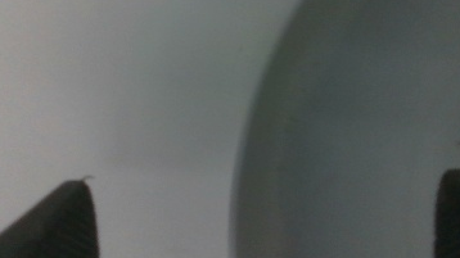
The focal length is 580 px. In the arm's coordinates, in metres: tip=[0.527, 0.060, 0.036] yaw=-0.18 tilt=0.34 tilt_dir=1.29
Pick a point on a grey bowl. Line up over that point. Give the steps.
Grey bowl: pixel (452, 31)
Going straight down, the gripper lands at: (264, 182)
Error right in the image ~ 0.047 m
Error up in the image ~ 0.035 m
Image right, in the arm's axes = (cos(yaw), sin(yaw)) = (cos(-0.18), sin(-0.18)) = (0.984, -0.179)
Image up, in the arm's axes = (-sin(yaw), cos(yaw)) = (0.179, 0.984)
Move = error right * image right + error up * image up = 0.047 * (0.984, -0.179) + 0.035 * (0.179, 0.984) = (0.053, 0.026) m
Goal = tip + move = (0.527, 0.060) + (0.053, 0.026) = (0.580, 0.086) m
Length of the move = sqrt(0.053**2 + 0.026**2) = 0.059 m
Lined up to begin with (within 0.02 m)? 0.059 >= 0.02, so no
